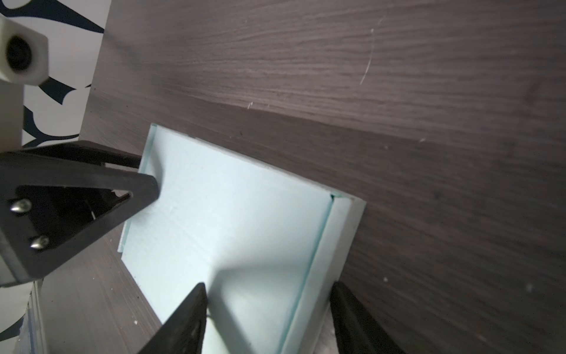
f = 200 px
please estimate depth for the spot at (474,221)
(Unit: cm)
7.8 centimeters.
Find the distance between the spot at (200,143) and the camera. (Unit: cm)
11.5 centimeters.
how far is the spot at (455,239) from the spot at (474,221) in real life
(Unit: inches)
0.4 inches.
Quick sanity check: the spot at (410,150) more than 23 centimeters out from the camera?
No.
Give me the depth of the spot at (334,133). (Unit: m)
0.114 meters.
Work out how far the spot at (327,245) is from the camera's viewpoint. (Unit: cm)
6.9 centimeters.
